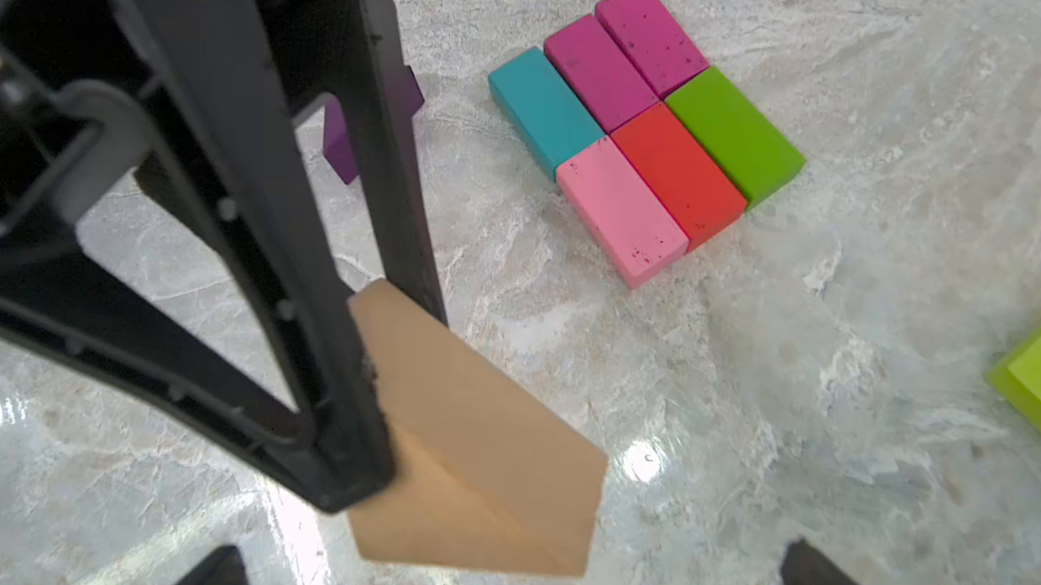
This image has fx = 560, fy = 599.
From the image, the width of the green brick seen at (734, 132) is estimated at 30 millimetres.
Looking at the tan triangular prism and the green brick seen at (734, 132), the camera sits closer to the tan triangular prism.
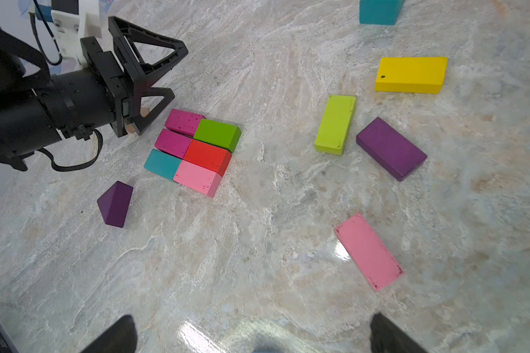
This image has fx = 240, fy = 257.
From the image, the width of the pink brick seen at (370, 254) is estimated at 29 millimetres.
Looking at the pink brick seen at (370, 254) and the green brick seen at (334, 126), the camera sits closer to the pink brick.
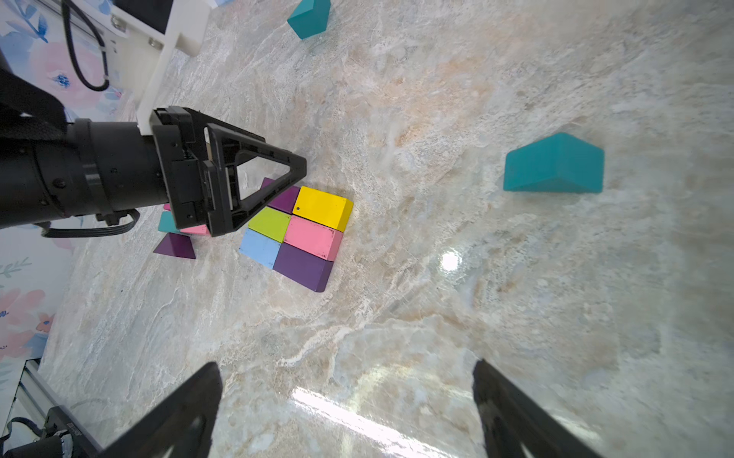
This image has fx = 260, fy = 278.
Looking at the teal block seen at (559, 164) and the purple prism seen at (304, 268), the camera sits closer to the teal block.
